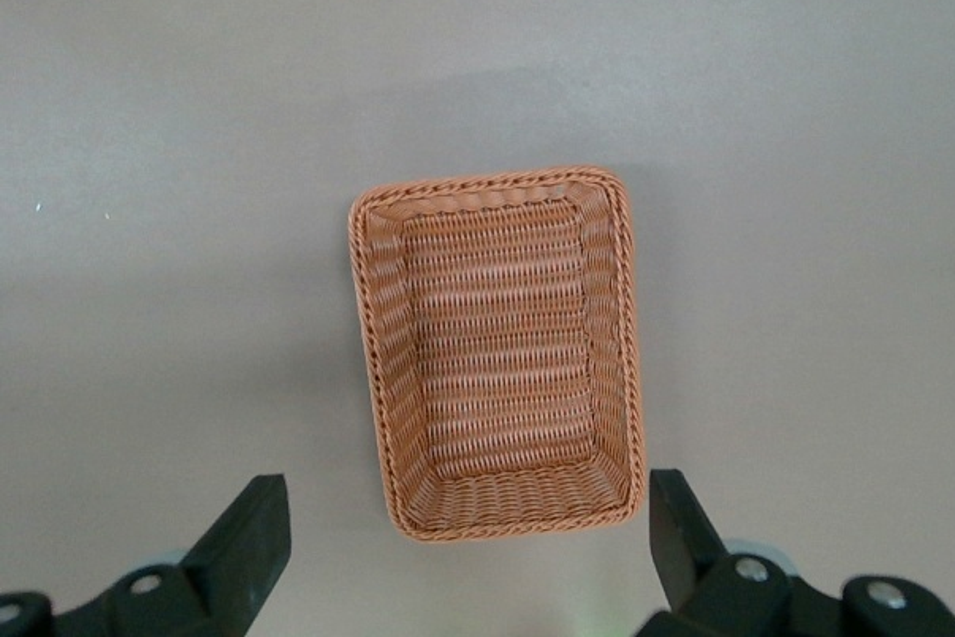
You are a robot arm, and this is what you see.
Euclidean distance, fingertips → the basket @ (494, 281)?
434 millimeters

